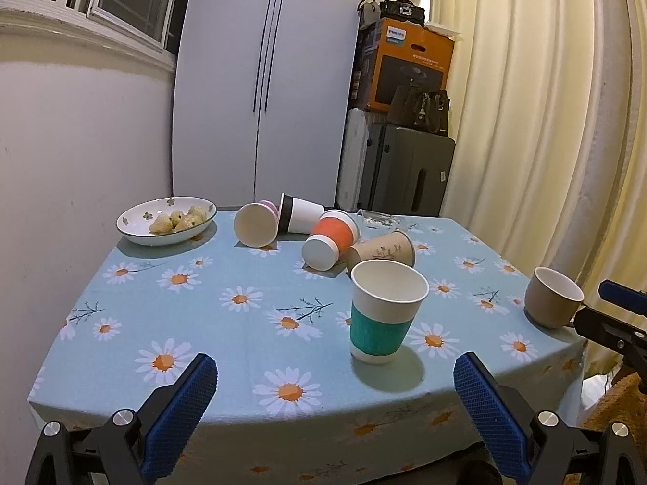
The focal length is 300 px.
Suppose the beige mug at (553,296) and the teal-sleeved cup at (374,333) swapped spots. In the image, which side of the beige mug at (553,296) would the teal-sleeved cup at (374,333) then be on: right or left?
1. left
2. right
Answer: 2.
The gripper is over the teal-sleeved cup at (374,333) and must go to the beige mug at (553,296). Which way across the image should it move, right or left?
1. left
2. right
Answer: 2.
